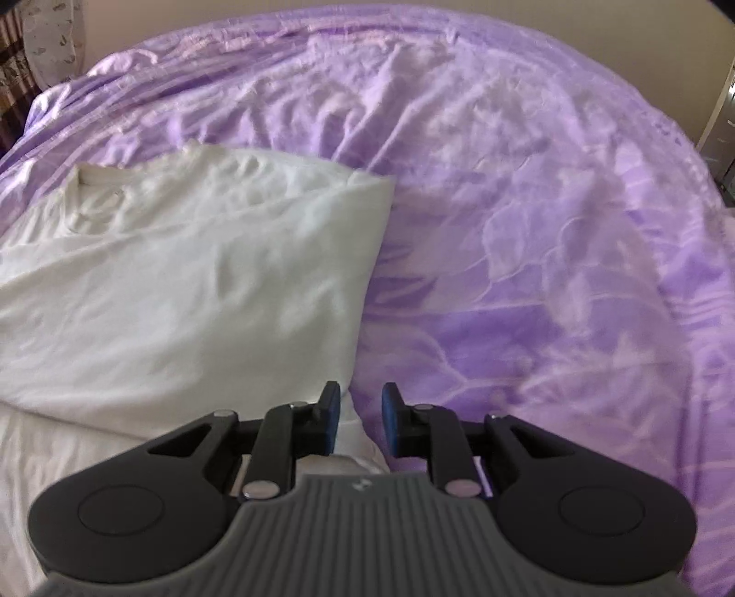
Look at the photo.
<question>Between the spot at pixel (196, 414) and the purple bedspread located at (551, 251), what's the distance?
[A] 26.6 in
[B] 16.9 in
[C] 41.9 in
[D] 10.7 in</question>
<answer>[D] 10.7 in</answer>
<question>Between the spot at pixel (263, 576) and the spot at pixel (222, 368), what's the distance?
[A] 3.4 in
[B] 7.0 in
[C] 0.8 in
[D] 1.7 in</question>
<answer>[B] 7.0 in</answer>
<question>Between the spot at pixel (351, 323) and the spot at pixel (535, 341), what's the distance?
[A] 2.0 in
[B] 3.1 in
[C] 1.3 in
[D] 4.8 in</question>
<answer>[D] 4.8 in</answer>
